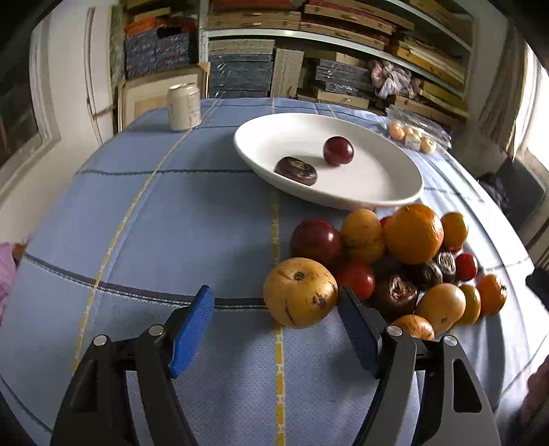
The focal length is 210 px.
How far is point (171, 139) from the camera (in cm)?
31.0
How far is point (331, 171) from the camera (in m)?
0.259
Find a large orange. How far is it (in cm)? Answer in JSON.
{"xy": [413, 233], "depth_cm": 12.0}
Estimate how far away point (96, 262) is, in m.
0.142
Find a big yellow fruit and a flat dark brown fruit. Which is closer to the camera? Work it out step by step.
Big yellow fruit: pixel (300, 292), depth ≈ 11.1 cm
Flat dark brown fruit: pixel (296, 171), depth ≈ 20.0 cm
Depths: 11.1 < 20.0
Closer: big yellow fruit
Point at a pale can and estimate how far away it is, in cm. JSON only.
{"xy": [184, 106], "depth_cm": 30.1}
